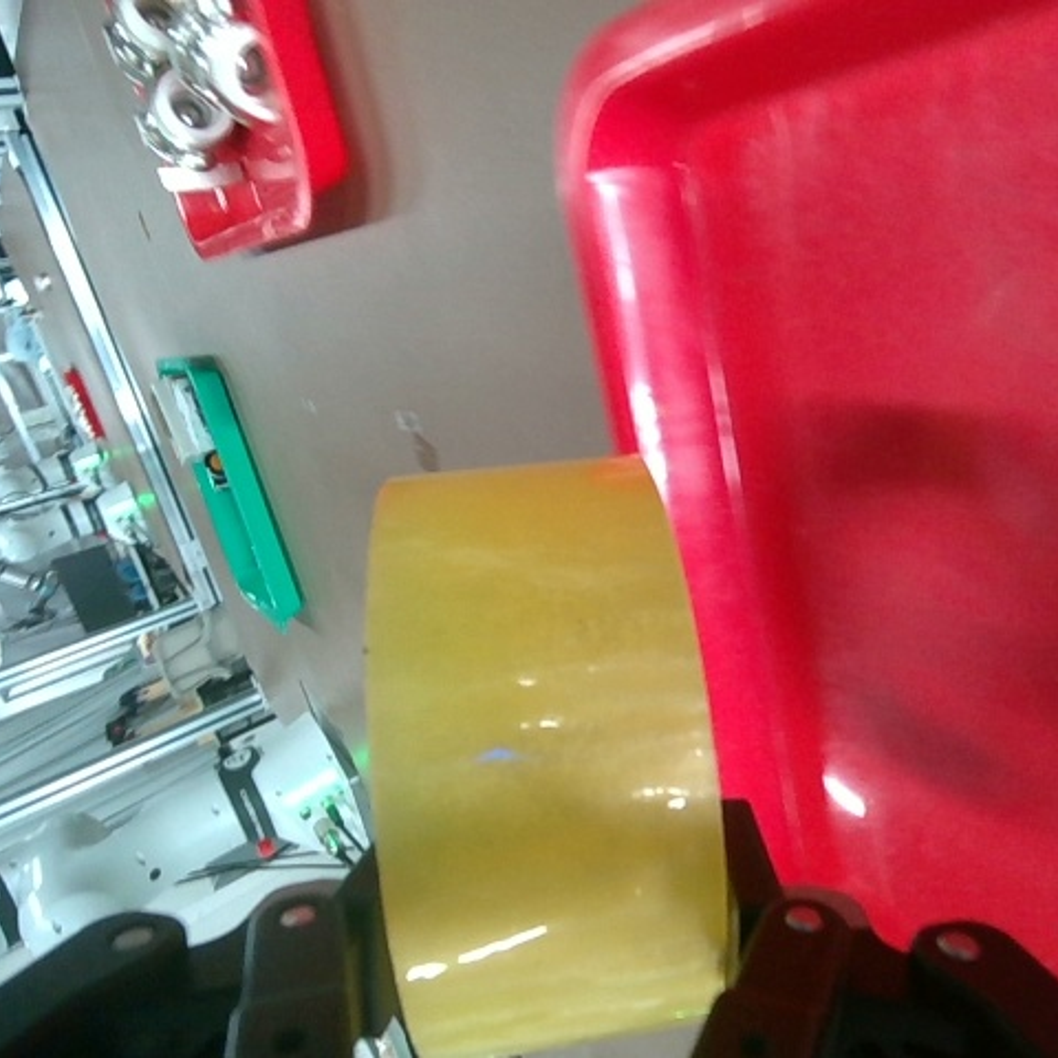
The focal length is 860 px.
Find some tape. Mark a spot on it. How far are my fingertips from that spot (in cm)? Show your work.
Where the fingertips would meet: at (584, 843), depth ≈ 16.4 cm
Tape: at (536, 706), depth ≈ 12.5 cm
Forward = object depth - fingertip depth = 12.5 - 16.4 = -3.9 cm
Right of the fingertips ≈ -0.4 cm
Down from the fingertips ≈ -3.4 cm
Distance = √(forward² + right² + down²) = √((-3.9)² + (-0.4)² + (-3.4)²) = 5.2 cm
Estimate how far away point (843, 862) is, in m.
0.307
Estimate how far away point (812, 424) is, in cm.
24.1
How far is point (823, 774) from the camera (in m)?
0.297
